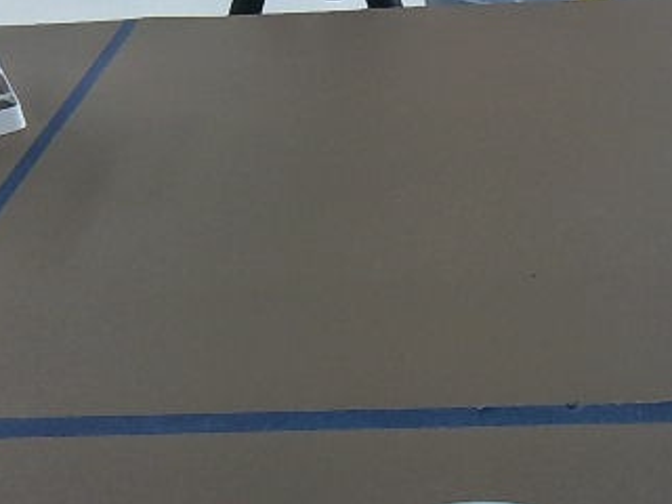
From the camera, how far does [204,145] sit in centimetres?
52.7

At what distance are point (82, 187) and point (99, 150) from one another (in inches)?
1.58

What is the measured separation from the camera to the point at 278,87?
578mm

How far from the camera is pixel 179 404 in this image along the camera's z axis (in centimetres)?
36.1

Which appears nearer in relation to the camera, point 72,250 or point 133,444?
point 133,444

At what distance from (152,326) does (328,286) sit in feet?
0.238

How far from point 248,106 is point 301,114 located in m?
0.035

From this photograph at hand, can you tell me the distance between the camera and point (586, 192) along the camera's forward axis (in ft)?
1.476

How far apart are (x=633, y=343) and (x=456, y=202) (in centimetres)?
12.3

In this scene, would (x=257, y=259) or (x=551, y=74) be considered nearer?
(x=257, y=259)

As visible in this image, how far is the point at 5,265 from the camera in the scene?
44.9cm

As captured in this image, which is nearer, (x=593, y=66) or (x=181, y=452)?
(x=181, y=452)

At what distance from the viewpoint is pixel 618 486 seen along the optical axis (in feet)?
0.998

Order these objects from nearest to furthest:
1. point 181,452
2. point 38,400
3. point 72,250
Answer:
1. point 181,452
2. point 38,400
3. point 72,250

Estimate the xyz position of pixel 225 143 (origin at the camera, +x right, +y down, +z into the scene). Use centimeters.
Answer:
(-5.8, -5.8, 52.7)

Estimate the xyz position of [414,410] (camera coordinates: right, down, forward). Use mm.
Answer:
(28, 56, 343)

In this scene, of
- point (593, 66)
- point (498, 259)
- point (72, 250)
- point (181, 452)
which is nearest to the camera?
point (181, 452)

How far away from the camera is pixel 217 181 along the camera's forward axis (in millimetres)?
493

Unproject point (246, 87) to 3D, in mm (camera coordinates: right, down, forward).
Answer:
(-52, -97, 582)

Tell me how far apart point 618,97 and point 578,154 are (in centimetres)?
6.9

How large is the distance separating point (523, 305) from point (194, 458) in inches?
5.53

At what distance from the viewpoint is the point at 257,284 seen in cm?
41.6

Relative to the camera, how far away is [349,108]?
0.548 metres
